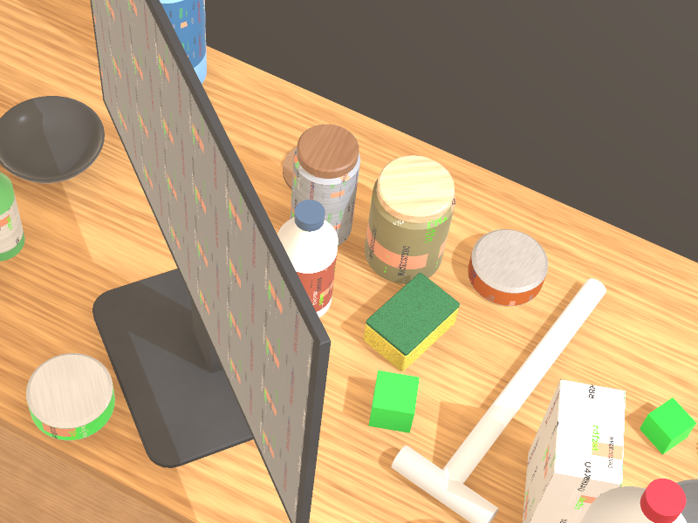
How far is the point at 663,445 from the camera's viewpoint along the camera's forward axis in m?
1.281

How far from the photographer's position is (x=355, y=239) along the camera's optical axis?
141.7 cm

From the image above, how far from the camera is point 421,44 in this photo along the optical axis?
1.811 metres

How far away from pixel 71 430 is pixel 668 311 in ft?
2.160

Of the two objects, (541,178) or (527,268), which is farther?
(541,178)

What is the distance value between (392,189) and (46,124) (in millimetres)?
443

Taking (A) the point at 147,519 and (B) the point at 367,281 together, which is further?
(A) the point at 147,519

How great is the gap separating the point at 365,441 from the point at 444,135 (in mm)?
771

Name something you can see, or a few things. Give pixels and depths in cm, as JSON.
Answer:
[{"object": "can", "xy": [71, 397], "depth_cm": 124.0}, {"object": "jar", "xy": [327, 174], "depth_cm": 129.3}]

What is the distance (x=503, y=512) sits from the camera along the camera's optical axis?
1.242m

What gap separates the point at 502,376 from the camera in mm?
1330

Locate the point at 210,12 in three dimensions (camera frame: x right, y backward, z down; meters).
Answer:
(-0.219, -1.984, -0.394)

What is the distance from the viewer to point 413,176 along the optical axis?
1.310m

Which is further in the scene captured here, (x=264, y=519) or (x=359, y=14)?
(x=359, y=14)

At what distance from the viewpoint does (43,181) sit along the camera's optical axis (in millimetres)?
1395

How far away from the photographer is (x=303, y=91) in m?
1.537

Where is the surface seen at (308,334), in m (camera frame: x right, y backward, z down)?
(-0.027, -0.825, 0.048)

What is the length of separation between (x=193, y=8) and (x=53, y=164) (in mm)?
241
